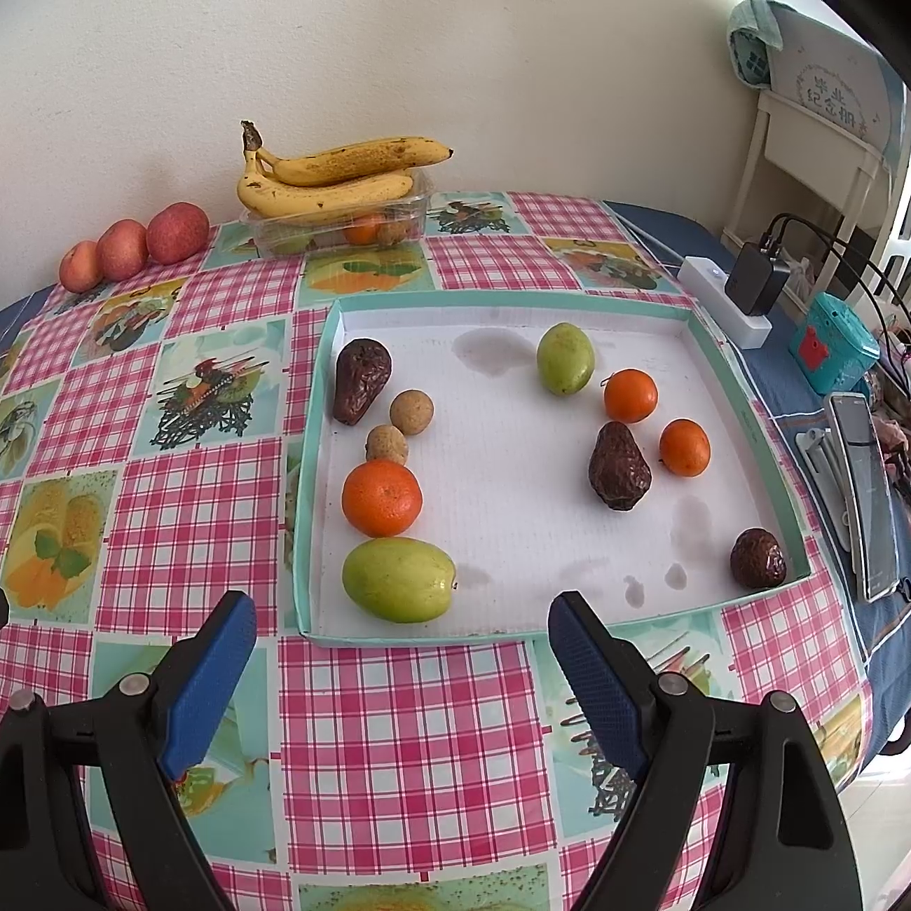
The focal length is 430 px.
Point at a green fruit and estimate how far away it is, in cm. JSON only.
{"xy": [403, 580], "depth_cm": 18.0}
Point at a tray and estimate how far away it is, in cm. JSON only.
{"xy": [500, 460], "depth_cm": 24.3}
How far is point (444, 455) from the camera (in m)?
0.247
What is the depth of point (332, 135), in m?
0.382
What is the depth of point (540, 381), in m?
0.272
